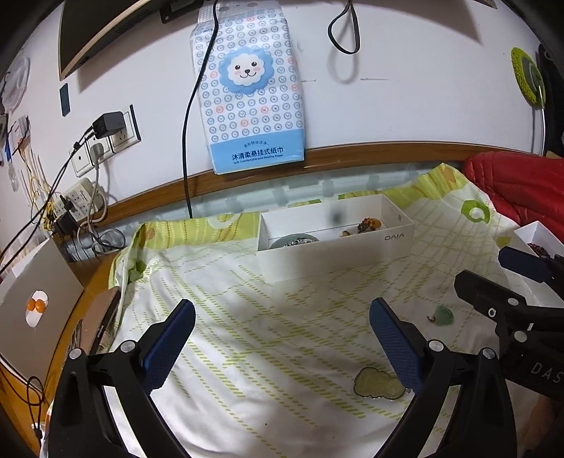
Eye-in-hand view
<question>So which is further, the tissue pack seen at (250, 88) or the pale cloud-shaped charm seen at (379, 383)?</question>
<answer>The tissue pack.</answer>
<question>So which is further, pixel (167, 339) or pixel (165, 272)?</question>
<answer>Pixel (165, 272).</answer>
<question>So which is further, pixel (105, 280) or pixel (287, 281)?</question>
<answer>Pixel (105, 280).</answer>
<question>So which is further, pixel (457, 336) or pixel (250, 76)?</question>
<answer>Pixel (250, 76).</answer>
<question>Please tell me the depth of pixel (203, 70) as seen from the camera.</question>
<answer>Approximately 22.6 centimeters.</answer>
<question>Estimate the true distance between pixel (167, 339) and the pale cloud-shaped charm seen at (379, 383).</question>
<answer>Approximately 15.2 centimeters.</answer>
